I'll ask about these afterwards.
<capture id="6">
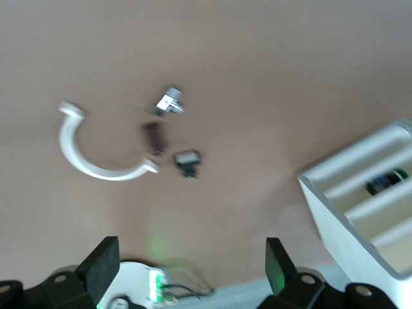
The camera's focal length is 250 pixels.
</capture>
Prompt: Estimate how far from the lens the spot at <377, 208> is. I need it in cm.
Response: The spot at <377, 208> sits about 49.3 centimetres away.

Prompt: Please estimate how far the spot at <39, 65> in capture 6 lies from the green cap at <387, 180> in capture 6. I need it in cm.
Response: Somewhere around 70.5 centimetres.

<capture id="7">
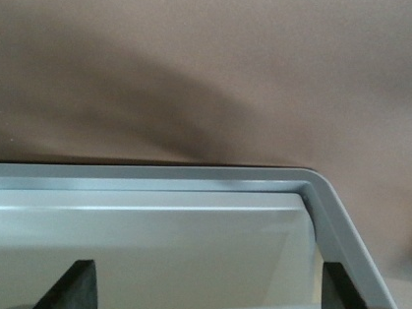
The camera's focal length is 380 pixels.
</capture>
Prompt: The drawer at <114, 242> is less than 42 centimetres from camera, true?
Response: Yes

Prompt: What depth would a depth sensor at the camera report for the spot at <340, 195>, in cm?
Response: It's roughly 23.6 centimetres from the lens.

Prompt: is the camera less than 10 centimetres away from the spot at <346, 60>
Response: No

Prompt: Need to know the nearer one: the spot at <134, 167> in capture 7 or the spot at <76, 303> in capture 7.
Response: That's the spot at <76, 303> in capture 7.

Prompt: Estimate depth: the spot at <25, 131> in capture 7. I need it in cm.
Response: Its depth is about 19.2 centimetres.

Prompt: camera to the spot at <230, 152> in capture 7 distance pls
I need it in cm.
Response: Approximately 20.9 centimetres.

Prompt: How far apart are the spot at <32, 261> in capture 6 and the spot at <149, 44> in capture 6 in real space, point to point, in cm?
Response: 57.7 centimetres

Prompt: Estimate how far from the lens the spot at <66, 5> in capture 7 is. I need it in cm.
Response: I'd say 15.6 centimetres.

